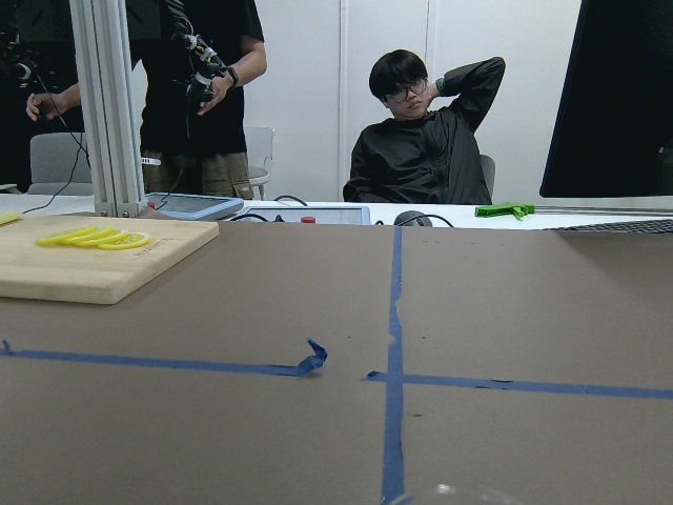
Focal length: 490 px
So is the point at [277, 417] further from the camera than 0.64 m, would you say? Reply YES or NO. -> NO
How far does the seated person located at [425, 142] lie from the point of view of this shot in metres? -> 1.76 m
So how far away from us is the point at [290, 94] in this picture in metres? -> 2.52 m
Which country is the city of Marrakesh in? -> Marrakesh is in Morocco.
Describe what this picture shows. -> A brown work surface marked with blue tape has a wooden board with yellow slices on its left, while one person sits and another stands behind it.
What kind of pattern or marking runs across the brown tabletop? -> Crossing lines of blue tape
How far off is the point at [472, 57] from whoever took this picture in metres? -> 2.39 m
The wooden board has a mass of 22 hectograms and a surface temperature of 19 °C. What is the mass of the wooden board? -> The wooden board has a mass of 22 hectograms.
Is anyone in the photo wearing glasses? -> Yes, the person sitting in the background is wearing glasses.
